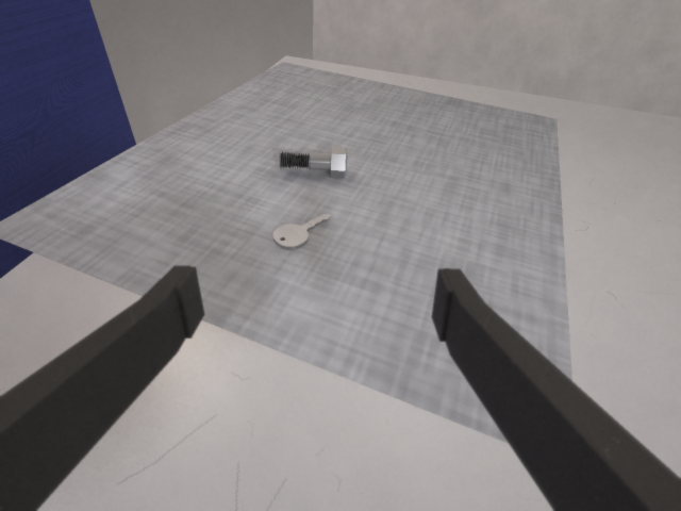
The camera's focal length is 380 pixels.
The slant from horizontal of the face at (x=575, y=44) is 90°.
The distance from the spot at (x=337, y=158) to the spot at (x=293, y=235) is 9.7 cm.
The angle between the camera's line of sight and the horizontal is 43°.
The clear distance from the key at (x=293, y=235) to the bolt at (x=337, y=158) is 5.4 cm.
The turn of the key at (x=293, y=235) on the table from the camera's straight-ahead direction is 51°.
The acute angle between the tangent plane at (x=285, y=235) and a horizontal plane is 2°.
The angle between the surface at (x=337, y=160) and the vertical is 31°.
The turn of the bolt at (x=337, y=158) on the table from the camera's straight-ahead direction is 85°.
